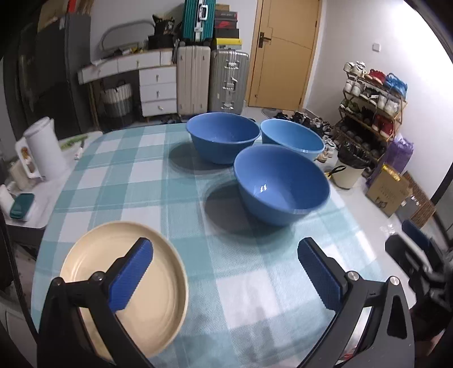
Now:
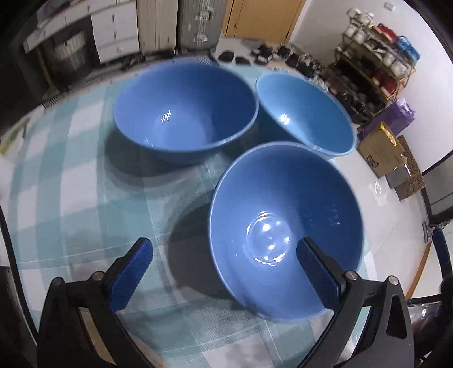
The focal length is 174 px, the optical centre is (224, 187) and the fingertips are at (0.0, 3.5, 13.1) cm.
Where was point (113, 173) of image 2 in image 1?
[174, 166]
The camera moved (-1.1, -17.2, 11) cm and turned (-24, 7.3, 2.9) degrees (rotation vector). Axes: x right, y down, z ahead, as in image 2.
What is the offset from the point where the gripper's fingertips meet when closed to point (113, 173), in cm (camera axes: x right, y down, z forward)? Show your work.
In image 1: (174, 166)
Lens distortion: large, but it has little effect on this depth
Corrected for the turn = (174, 166) rotated by (24, -7.3, -2.9) degrees = (135, 83)
Disparity in y = 83 − 173 = -90 px
Pixels from centre = 83 − 187 = -104 px
Depth = (focal length × move down − pixels from centre × move ahead) / disparity = (174 × (-17.2) − (-104) × 11) / (-90) = (-2992.8 − (-1144)) / (-90) = -1848.8 / (-90) = 20.5 cm
Right of the camera ≈ -15.4 cm
Down from the camera ≈ -2.1 cm
Offset = (right, down, depth) − fingertips = (-15.4, -2.1, 20.5) − (0.0, 3.5, 13.1) = (-15.4, -5.6, 7.4) cm
Between the fingers? no
